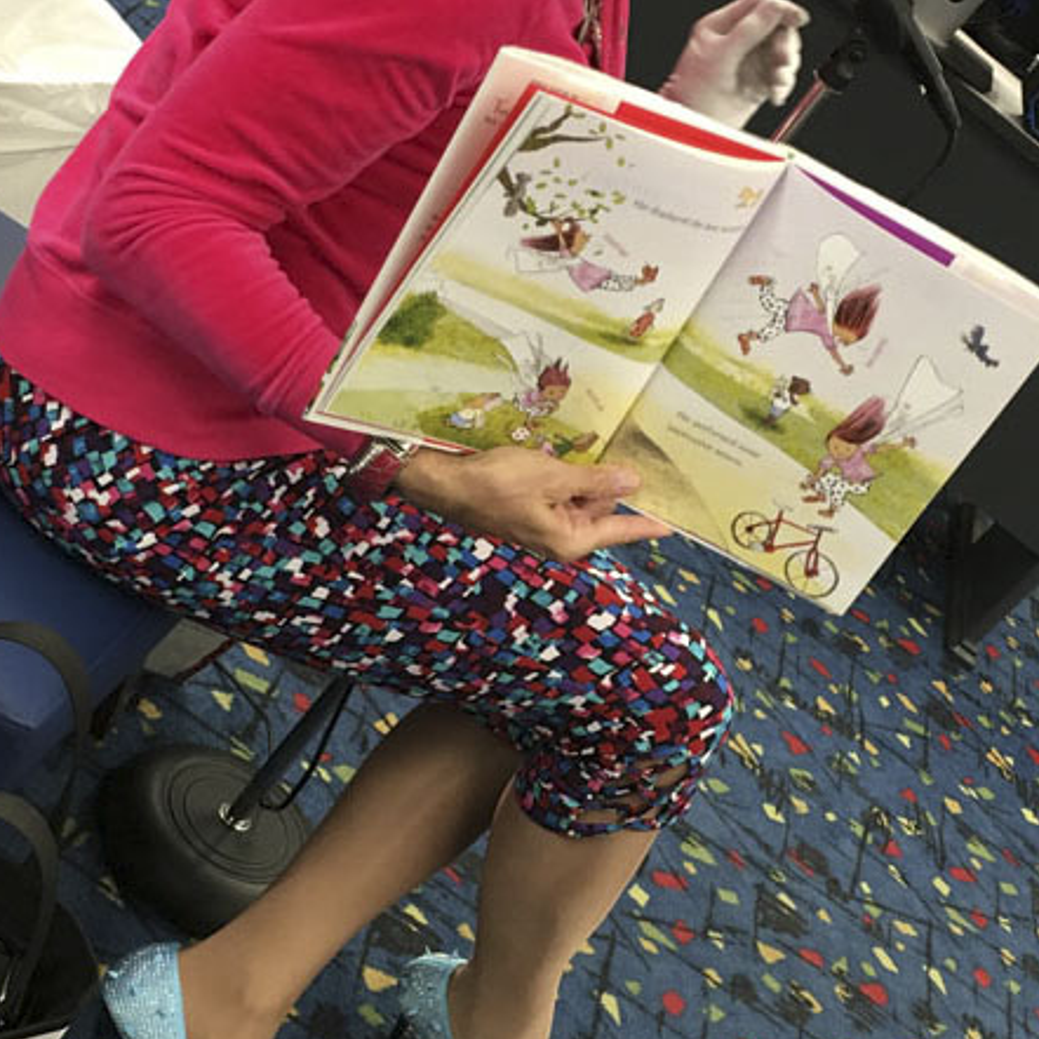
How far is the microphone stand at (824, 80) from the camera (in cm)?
154.1
